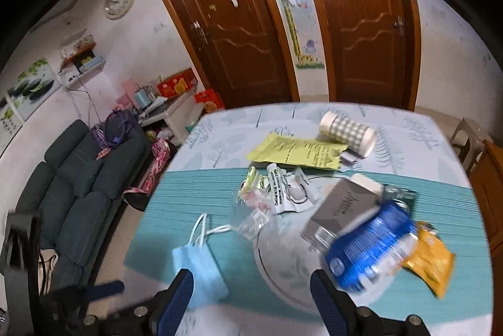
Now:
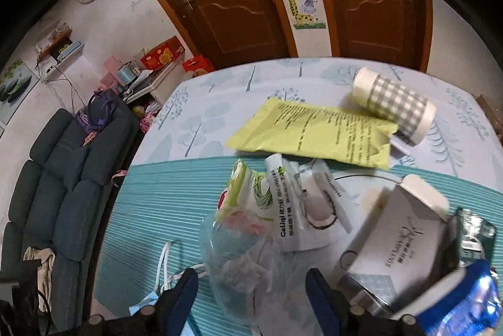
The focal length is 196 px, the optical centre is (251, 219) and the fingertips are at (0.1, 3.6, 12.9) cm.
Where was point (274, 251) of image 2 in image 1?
[271, 216]
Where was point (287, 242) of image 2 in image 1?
[278, 208]
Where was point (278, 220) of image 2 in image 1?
[274, 197]
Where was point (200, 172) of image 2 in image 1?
[225, 176]
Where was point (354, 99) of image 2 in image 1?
[322, 132]
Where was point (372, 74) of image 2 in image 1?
[332, 116]
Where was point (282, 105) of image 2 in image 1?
[279, 138]
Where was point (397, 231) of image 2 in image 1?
[340, 199]
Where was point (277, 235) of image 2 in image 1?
[273, 205]
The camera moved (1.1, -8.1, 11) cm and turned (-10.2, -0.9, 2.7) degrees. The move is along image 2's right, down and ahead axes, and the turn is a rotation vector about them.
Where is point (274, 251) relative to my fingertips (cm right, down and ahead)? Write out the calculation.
Match in image 1: (271, 216)
Lens distortion: small
Without the rotation = (271, 216) rotated by (10.2, 0.9, -2.7) degrees = (274, 180)
Parallax in y = 180 - 251 = -71 px
Pixels from centre = 180 - 219 = -39 px
Depth = (focal length * move down - pixels from centre * move ahead) / parallax = (196 * (-8.1) - (-39) * 11) / (-71) = (-1587.6 - (-429)) / (-71) = -1158.6 / (-71) = 16.3 cm
Right of the camera = (x - centre x) * depth / focal length = (274 - 251) * 16.3 / 196 = 1.9 cm
Down from the camera = (y - centre y) * depth / focal length = (251 - 219) * 16.3 / 196 = 2.7 cm
From the fingertips = (right, down, depth) - fingertips = (1.9, 2.7, 16.3) - (0.1, 3.6, 12.9) = (1.8, -0.9, 3.4) cm
Would the fingertips close on that exact spot? no
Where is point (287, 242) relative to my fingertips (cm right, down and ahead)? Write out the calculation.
Match in image 1: (278, 208)
Lens distortion: small
Without the rotation = (278, 208) rotated by (10.2, 0.9, -2.7) degrees = (281, 171)
Parallax in y = 171 - 242 = -71 px
Pixels from centre = 171 - 219 = -48 px
Depth = (focal length * move down - pixels from centre * move ahead) / parallax = (196 * (-8.1) - (-48) * 11) / (-71) = (-1587.6 - (-528)) / (-71) = -1059.6 / (-71) = 14.9 cm
Right of the camera = (x - centre x) * depth / focal length = (287 - 251) * 14.9 / 196 = 2.7 cm
Down from the camera = (y - centre y) * depth / focal length = (242 - 219) * 14.9 / 196 = 1.7 cm
From the fingertips = (right, down, depth) - fingertips = (2.7, 1.7, 14.9) - (0.1, 3.6, 12.9) = (2.6, -1.9, 2.0) cm
Would the fingertips close on that exact spot? no
